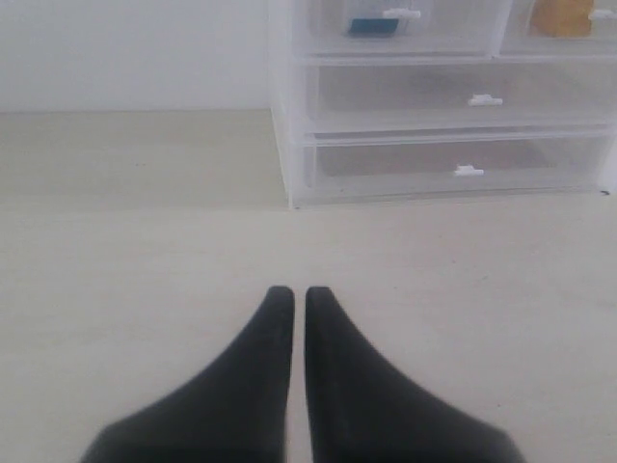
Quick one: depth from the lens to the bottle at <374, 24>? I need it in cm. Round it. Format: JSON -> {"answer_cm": 39}
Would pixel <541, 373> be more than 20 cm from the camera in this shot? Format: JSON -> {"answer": true}
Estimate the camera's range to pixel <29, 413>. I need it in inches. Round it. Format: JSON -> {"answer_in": 12}
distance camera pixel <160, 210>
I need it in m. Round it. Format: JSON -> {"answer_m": 0.47}
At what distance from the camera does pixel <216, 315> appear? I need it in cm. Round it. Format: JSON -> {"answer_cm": 36}
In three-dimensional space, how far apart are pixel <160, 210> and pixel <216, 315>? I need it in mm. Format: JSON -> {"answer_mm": 155}
